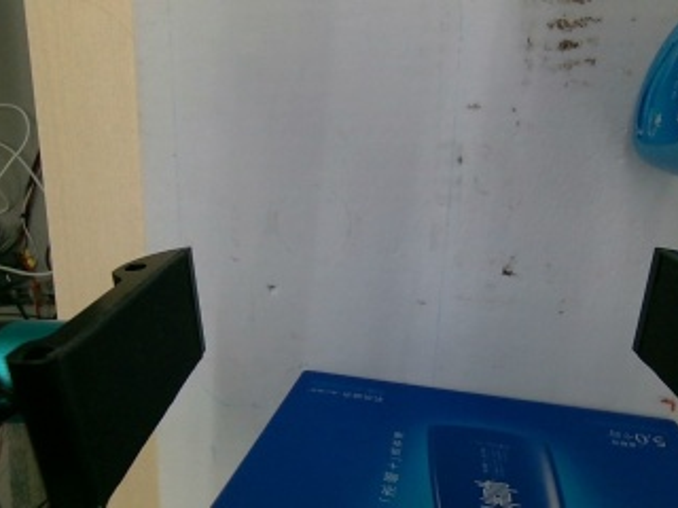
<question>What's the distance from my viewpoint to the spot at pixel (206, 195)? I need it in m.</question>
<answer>0.313m</answer>
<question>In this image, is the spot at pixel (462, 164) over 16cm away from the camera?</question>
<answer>yes</answer>
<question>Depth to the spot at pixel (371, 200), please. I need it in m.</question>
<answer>0.290m</answer>
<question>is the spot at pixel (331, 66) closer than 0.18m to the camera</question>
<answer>no</answer>
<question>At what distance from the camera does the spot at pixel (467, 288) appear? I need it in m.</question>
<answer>0.289m</answer>
